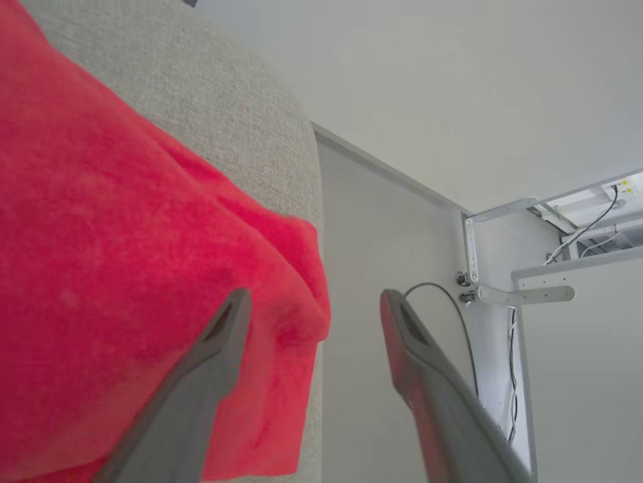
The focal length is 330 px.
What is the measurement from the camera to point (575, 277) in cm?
55.3

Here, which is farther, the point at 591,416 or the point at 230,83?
the point at 591,416

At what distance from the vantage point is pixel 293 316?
0.556ft

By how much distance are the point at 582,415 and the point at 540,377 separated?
7.3cm

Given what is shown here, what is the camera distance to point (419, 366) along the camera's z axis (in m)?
0.077

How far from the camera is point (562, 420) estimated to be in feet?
1.666

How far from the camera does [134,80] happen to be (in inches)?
7.14

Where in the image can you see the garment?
[50, 235]

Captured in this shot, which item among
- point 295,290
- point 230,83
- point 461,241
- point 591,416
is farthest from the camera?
point 461,241

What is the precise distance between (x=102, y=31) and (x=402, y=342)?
0.223 metres

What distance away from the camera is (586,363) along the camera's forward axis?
0.508m

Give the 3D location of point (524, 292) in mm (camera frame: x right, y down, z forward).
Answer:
(368, 92, 607)

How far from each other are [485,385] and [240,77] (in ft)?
1.957

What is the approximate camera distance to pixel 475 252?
0.627 metres

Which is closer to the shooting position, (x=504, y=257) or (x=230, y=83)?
(x=230, y=83)

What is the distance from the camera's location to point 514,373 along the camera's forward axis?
622 millimetres

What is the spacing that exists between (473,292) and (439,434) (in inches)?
23.09

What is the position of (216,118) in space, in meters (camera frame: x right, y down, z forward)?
(-0.069, -0.081, 0.214)
